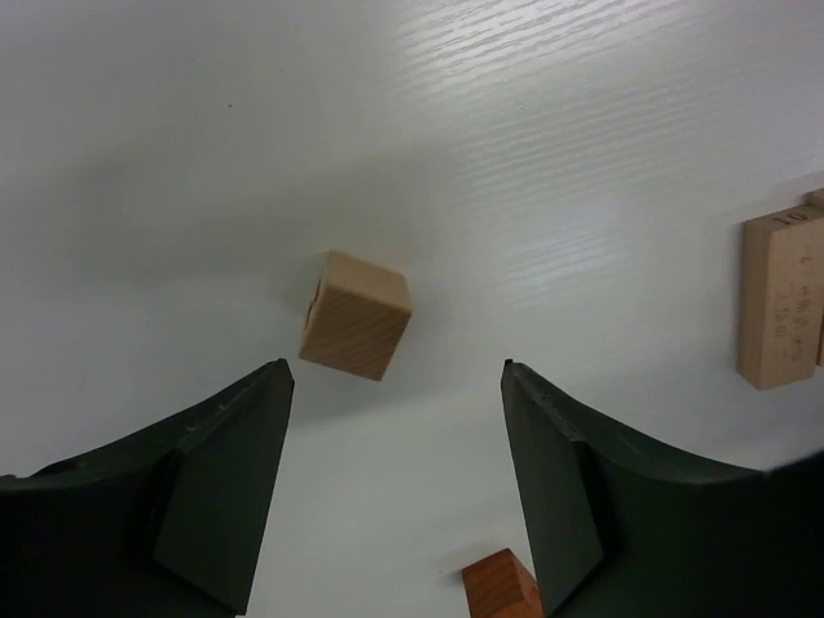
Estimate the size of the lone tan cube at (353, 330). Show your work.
Actual size ≈ 3.8 cm
Opposite edges: (340, 369), (375, 265)
Size in pixels = sqrt((375 - 340)^2 + (369 - 265)^2) = 110 px
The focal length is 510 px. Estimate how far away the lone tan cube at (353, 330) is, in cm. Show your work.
Distance = focal length * actual size / size in pixels = 510 * 3.8 / 110 = 17.6 cm
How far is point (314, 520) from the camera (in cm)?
24.2
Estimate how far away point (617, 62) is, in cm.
16.1
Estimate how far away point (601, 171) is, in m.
0.177
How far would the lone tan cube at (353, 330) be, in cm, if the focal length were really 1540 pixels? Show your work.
Distance = focal length * actual size / size in pixels = 1540 * 3.8 / 110 = 53.2 cm
